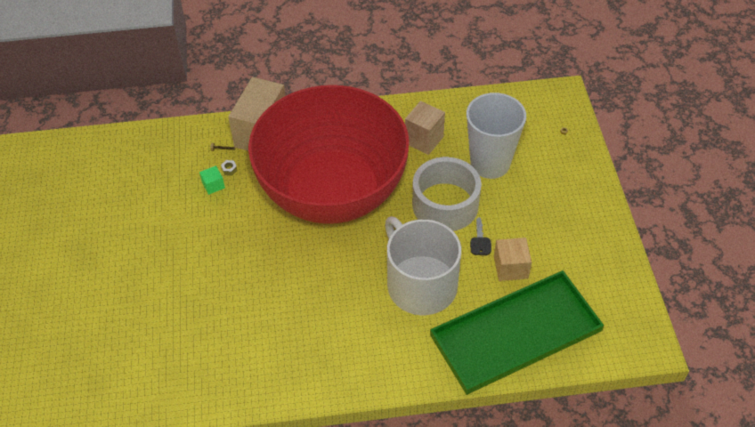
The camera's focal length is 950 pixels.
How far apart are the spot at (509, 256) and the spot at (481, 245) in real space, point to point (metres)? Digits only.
0.06
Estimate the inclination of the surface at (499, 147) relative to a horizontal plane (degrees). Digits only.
83
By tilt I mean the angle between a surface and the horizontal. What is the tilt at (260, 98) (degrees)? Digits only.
0
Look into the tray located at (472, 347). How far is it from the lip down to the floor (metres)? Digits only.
0.01
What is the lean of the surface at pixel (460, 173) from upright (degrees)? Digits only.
0
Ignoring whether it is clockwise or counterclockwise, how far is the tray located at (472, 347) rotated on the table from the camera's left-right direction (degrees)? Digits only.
26
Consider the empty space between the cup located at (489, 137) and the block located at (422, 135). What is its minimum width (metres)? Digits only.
0.05
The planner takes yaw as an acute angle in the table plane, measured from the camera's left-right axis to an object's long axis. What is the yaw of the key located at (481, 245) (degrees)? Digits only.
89
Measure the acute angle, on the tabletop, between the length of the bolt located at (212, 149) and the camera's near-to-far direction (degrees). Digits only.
83
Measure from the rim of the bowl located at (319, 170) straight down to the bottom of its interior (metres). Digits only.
0.09
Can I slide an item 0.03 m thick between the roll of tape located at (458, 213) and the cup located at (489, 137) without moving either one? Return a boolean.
false
